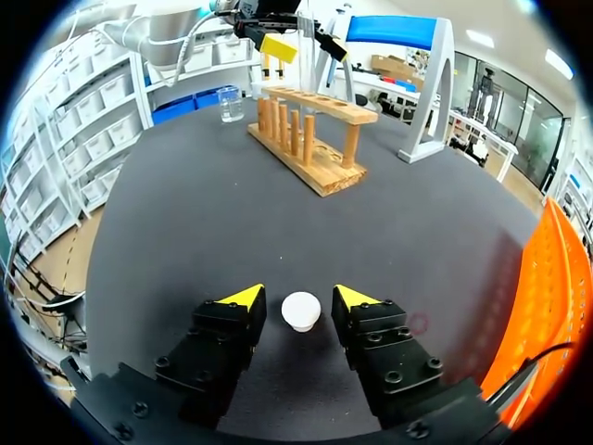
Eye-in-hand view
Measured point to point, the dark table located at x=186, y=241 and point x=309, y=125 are 0.169 m apart.
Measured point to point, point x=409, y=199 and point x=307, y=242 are 0.134 m apart.
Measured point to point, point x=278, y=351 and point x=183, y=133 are 0.491 m apart.
